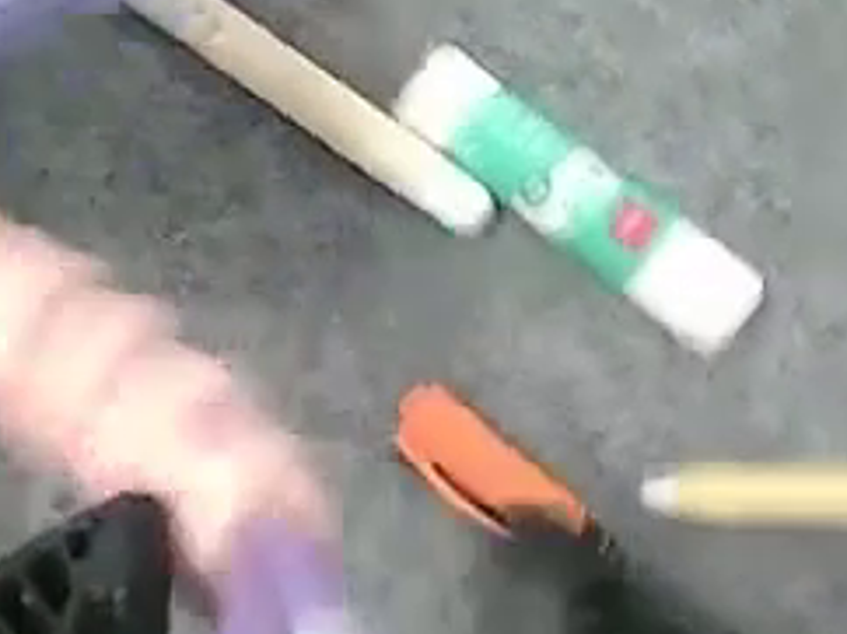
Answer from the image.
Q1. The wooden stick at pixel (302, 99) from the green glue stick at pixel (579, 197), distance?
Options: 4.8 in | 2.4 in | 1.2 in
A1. 2.4 in

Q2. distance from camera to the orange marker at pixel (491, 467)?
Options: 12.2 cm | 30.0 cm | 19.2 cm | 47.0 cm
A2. 30.0 cm

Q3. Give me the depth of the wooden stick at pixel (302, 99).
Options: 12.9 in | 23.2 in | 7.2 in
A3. 12.9 in

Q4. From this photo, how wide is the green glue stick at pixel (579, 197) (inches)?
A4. 0.8 in

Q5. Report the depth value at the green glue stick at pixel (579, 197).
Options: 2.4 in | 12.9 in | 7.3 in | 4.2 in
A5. 12.9 in

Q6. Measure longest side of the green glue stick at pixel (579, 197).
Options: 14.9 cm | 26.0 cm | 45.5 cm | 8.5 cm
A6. 8.5 cm

